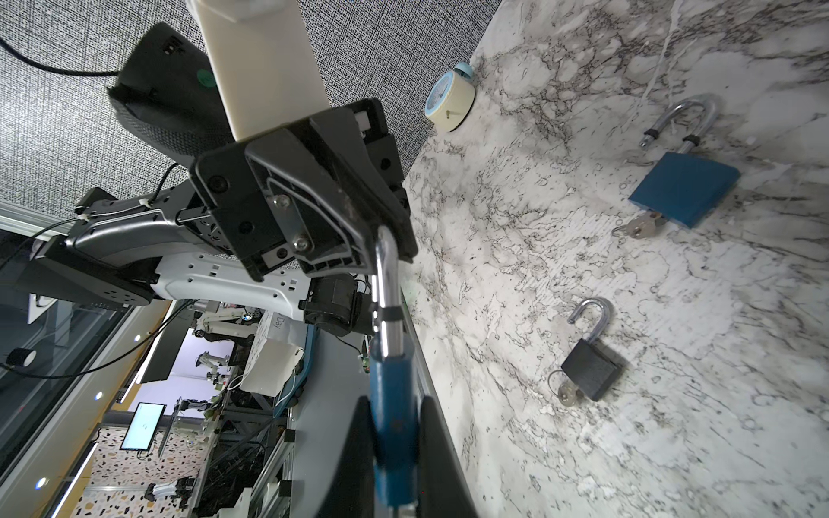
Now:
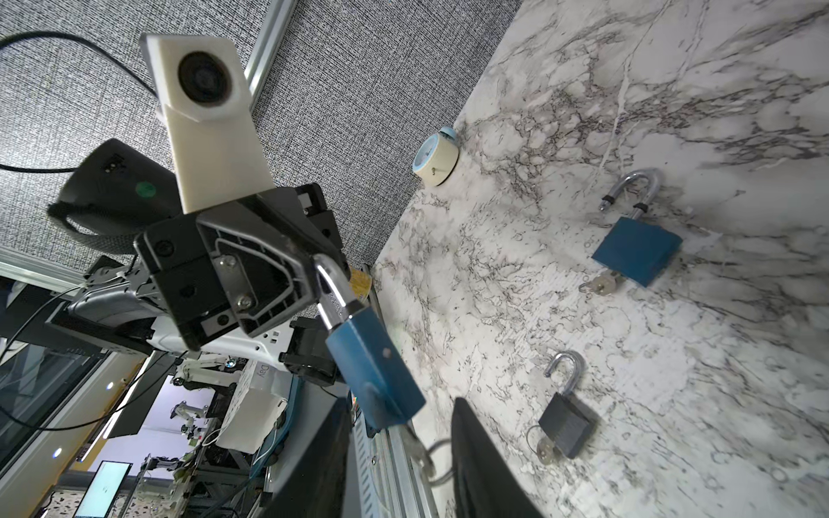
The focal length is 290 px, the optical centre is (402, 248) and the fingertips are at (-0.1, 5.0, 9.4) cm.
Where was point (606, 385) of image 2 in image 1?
[637, 331]
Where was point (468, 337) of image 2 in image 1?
[486, 287]
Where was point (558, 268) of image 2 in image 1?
[587, 213]
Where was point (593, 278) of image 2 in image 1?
[628, 221]
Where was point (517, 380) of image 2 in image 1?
[538, 327]
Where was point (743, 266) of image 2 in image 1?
[813, 201]
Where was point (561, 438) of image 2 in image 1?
[585, 382]
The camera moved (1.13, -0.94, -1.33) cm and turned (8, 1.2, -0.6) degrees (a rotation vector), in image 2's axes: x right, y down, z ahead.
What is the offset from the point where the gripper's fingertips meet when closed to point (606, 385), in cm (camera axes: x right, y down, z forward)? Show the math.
Match in image 1: (637, 331)
Lens distortion: small
With the camera's turn undone = (637, 331) rotated by (-8, -1.2, 0.6) degrees = (638, 378)
Parallax in x = 638 - 606 = 32 px
Pixels from centre = 638 - 402 = 236 px
Depth = (focal length * move right - pixels from centre * move ahead) / parallax = (290 * 1.13 - 236 * (-1.33)) / 32 = (327.7 - (-313.88)) / 32 = 641.58 / 32 = 20.0 cm
Right of the camera: about 14.1 cm
Down from the camera: about 8.9 cm
Offset = (right, down, depth) - fingertips = (14.1, 8.9, 20.0) - (-0.1, 5.0, 9.4) = (14.2, 3.9, 10.6) cm
Would the fingertips close on that exact spot? no
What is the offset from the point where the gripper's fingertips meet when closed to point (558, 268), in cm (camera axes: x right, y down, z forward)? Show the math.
Match in image 1: (587, 213)
Lens distortion: small
With the camera's turn undone = (587, 213) rotated by (-8, -1.2, 0.6) degrees = (578, 256)
Parallax in x = 578 - 558 = 20 px
Pixels from centre = 578 - 402 = 176 px
Depth = (focal length * move right - pixels from centre * move ahead) / parallax = (290 * 1.13 - 176 * (-1.33)) / 20 = (327.7 - (-234.08)) / 20 = 561.78 / 20 = 28.1 cm
Right of the camera: about 15.2 cm
Down from the camera: about 1.8 cm
Offset = (right, down, depth) - fingertips = (15.2, 1.8, 28.1) - (-0.1, 5.0, 9.4) = (15.3, -3.2, 18.7) cm
Would the fingertips close on that exact spot? no
